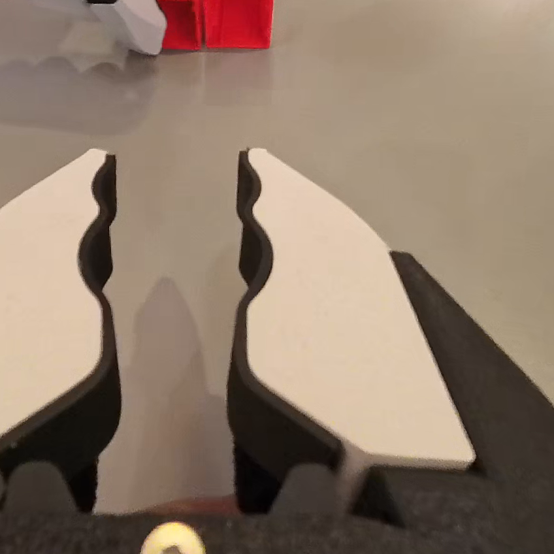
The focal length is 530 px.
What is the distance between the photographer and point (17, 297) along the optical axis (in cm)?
7.8

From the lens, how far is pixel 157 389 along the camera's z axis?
18.6 cm

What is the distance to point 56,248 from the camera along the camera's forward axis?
0.088 meters

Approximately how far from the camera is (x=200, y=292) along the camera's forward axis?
0.200 meters

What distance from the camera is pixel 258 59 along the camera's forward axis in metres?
0.245

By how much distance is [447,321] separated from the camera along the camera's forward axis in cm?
8.8

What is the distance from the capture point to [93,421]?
0.236 ft

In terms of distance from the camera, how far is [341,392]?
0.246ft
